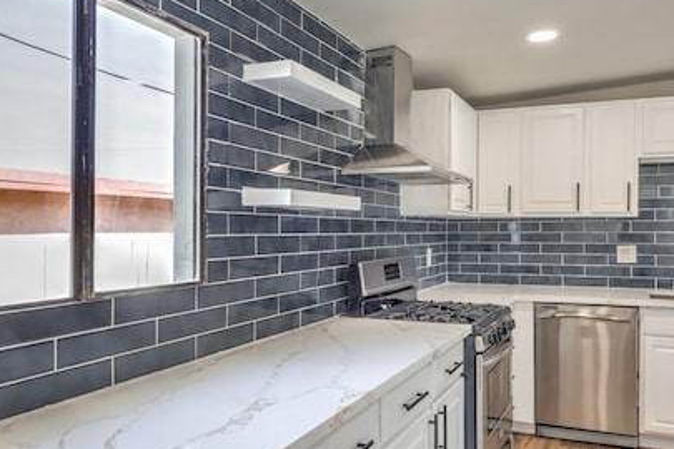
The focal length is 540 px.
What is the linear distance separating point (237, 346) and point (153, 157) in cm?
71

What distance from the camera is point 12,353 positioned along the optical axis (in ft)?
4.29

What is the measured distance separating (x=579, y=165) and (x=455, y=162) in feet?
2.98

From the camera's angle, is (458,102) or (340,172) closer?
(340,172)

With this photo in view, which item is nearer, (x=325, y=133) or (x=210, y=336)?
(x=210, y=336)

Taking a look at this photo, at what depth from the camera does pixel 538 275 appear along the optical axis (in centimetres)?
391

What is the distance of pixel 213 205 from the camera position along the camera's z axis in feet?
6.17

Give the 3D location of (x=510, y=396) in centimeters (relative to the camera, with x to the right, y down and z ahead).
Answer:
(93, 93, 284)

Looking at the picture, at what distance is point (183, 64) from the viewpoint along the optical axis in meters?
1.86

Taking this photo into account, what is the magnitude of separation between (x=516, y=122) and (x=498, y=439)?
7.04ft

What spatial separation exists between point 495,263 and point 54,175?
3.25 meters

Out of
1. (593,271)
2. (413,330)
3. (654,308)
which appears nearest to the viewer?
(413,330)

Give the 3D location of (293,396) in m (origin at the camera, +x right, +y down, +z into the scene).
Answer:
(-0.11, 0.44, 1.41)

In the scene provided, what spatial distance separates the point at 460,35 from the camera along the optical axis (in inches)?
109

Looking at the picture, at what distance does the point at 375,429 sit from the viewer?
1.54 metres

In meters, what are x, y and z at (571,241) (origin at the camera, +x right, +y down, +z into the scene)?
(1.72, 0.13, 3.81)

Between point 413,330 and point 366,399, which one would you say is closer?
point 366,399

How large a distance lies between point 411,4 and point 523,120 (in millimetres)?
1629

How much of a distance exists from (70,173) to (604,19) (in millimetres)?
2365

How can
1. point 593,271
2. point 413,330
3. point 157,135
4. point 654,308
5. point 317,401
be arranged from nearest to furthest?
point 317,401
point 157,135
point 413,330
point 654,308
point 593,271

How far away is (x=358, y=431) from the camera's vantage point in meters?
1.45

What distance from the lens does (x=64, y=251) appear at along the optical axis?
58.3 inches

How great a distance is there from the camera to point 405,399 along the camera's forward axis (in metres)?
1.74
